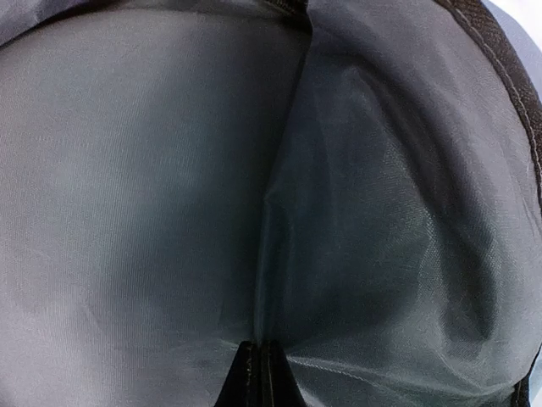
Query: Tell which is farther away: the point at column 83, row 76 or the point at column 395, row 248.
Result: the point at column 395, row 248
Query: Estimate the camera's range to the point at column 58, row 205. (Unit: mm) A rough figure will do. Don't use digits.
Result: eighty-seven millimetres
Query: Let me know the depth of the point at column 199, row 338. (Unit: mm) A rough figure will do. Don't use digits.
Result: one hundred three millimetres
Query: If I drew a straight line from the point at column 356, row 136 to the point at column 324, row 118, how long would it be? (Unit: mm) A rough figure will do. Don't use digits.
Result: fifteen millimetres
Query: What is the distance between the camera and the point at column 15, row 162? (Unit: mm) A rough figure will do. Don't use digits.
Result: eighty-one millimetres
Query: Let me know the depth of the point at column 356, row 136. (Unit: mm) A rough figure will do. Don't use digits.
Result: one hundred thirteen millimetres
